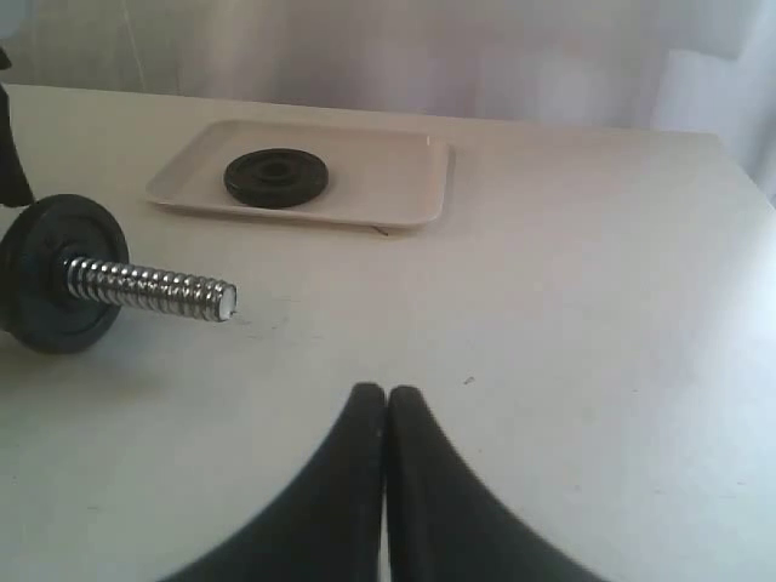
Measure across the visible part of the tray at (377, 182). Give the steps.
Actual size ≈ 26.3 cm
Opposite edges: (168, 163), (445, 183)
Apparent size = √((445 − 168)² + (183 − 163)²) = 278 px
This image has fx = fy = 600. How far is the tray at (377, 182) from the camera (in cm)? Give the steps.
Distance from the camera = focal length × actual size / apparent size = 600 × 26.3 / 278 = 56.8 cm
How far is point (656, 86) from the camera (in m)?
0.662
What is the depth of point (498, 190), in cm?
54.0
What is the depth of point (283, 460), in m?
0.298
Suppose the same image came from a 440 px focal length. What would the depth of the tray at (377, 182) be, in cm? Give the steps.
Distance from the camera = focal length × actual size / apparent size = 440 × 26.3 / 278 = 41.6 cm
